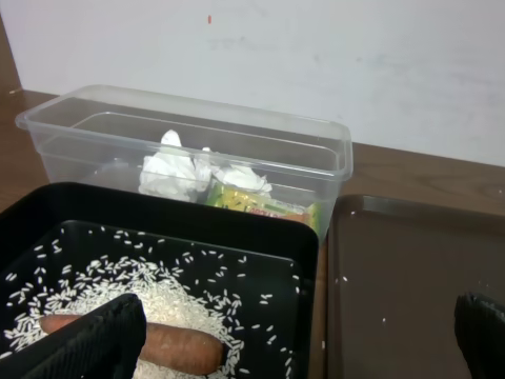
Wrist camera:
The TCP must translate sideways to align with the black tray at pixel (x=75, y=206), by 8.8 inches to the left.
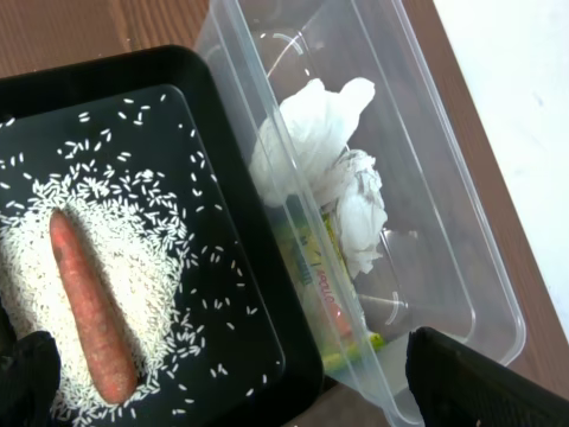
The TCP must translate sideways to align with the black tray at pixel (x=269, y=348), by 1.3 inches to the right.
